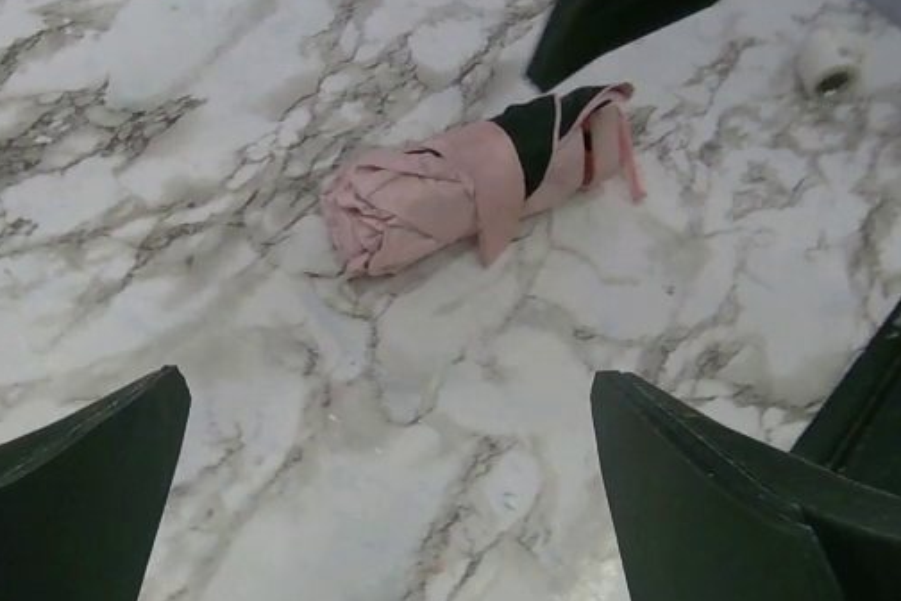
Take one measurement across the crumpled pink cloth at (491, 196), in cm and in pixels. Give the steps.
Actual size ≈ 7.2 cm
Edges: (469, 125), (507, 244)
Size in pixels = √((507 − 469)² + (244 − 125)²) = 125 px
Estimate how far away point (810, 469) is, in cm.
9.2
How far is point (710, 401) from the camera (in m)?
0.39
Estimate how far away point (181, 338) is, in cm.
34.5
